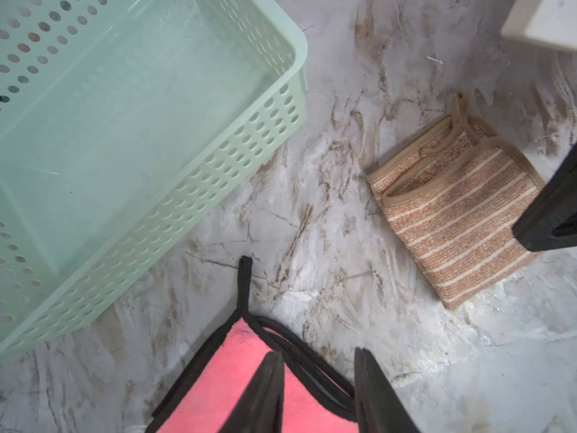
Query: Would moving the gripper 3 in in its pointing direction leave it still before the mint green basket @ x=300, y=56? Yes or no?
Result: yes
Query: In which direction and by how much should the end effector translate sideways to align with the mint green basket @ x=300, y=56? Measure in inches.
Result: left by 0.6 in
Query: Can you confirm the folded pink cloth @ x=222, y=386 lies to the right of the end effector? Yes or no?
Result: no
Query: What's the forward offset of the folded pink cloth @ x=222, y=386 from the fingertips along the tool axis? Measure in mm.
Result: ~65 mm
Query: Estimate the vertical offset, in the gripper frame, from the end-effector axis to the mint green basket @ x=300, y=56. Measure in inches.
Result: up by 4.2 in
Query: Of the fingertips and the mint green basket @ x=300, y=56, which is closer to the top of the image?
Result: the mint green basket @ x=300, y=56
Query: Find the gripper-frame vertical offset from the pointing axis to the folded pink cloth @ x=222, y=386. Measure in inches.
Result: down by 5.0 in
